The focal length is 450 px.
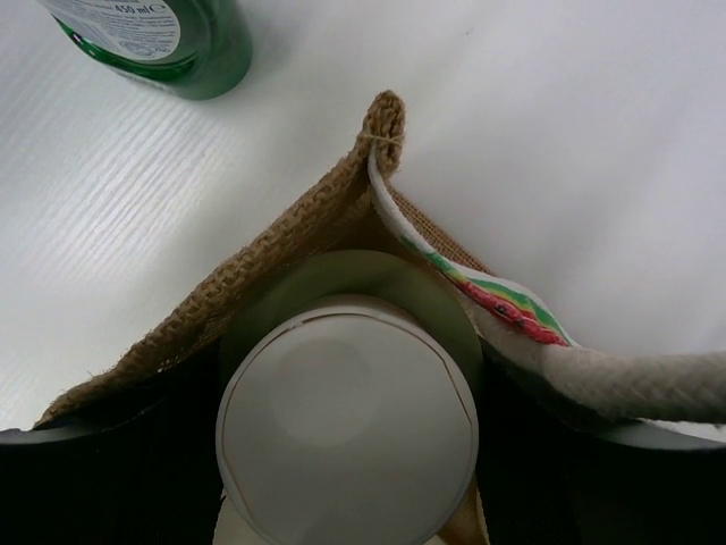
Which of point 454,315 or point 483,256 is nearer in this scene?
point 454,315

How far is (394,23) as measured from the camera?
0.728 ft

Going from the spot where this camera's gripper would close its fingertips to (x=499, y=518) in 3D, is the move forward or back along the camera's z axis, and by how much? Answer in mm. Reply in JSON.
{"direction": "back", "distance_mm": 40}

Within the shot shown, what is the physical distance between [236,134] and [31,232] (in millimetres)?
120

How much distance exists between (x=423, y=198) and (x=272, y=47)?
108 mm

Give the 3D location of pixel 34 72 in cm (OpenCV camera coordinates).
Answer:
(-16.7, -10.4, 22.4)

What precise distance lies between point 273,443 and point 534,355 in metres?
0.054

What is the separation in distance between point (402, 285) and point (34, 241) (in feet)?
0.733

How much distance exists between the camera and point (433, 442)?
0.264 feet

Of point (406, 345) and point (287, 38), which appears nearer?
point (406, 345)

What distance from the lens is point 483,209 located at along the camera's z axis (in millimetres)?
228

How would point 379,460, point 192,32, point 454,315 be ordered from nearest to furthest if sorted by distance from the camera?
point 379,460
point 454,315
point 192,32

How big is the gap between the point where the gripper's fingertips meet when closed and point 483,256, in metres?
0.109

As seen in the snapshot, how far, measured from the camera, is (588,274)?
230mm

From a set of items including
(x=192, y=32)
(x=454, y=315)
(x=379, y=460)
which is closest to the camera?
(x=379, y=460)

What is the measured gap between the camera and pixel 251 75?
0.224m

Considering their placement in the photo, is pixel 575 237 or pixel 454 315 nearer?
pixel 454 315

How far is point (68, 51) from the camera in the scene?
223mm

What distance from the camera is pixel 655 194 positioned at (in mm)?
227

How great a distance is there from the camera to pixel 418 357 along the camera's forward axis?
3.17 inches

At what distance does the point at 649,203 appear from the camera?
22.8cm

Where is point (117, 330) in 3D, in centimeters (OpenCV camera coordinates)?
(-13.0, 2.9, 23.3)

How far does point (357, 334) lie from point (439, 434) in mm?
24

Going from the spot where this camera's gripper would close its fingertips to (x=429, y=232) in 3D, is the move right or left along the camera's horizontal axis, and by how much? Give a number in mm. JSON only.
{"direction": "right", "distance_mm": 37}

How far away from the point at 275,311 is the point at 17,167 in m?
0.215

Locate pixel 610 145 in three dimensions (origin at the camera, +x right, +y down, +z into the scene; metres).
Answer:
(0.127, -0.067, 0.226)

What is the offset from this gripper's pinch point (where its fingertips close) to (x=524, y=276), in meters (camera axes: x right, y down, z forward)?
(0.088, -0.020, 0.081)
